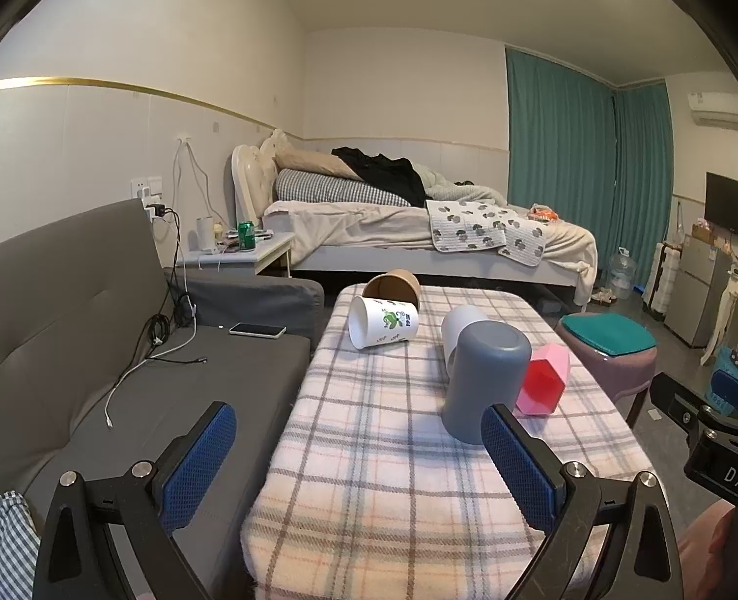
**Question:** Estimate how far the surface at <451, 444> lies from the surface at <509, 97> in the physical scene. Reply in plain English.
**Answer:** The distance of the surface at <509, 97> from the surface at <451, 444> is about 347.6 cm.

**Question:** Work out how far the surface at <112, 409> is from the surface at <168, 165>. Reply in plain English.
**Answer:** The distance of the surface at <112, 409> from the surface at <168, 165> is about 92.8 cm.

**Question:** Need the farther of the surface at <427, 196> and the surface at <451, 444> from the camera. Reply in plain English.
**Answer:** Checking the surface at <427, 196> against the surface at <451, 444>, the farther from the camera turns out to be the surface at <427, 196>.

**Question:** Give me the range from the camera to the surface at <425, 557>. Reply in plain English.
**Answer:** The z-distance from the camera to the surface at <425, 557> is 14.9 cm.

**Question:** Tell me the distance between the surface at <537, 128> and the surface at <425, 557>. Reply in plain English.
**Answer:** The surface at <537, 128> and the surface at <425, 557> sit about 361.5 cm from each other.

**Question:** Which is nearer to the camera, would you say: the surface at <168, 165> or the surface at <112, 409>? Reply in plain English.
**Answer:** Comparing how far the surface at <168, 165> and the surface at <112, 409> are from the camera, the nearer is the surface at <112, 409>.

